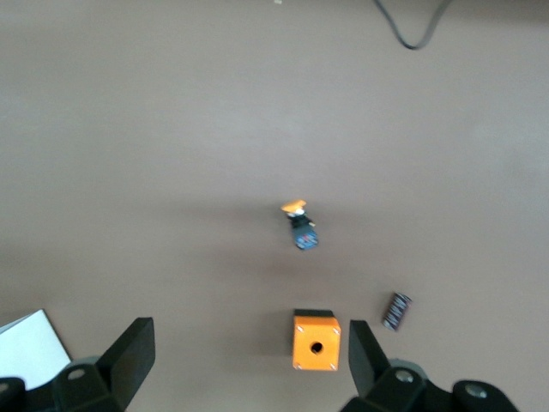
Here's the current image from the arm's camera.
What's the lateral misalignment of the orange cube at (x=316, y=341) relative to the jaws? Right: 8.1 centimetres.
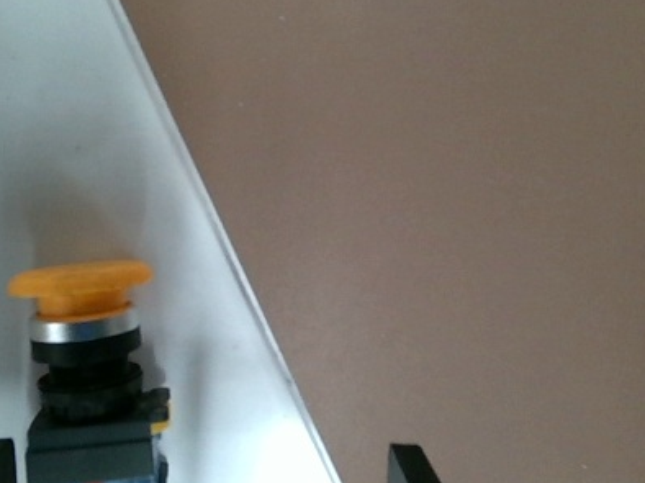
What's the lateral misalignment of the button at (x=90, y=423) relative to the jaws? Left: 3.2 centimetres.
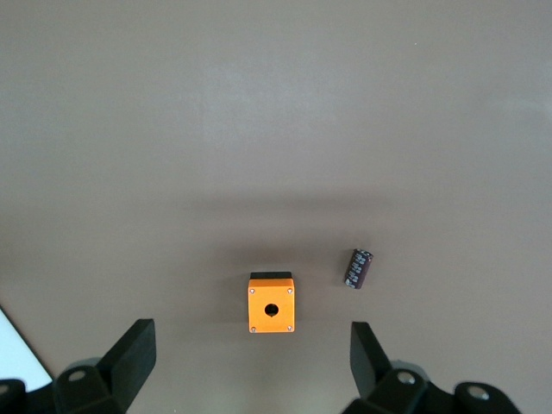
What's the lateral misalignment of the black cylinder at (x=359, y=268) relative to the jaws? Right: 14.9 centimetres.
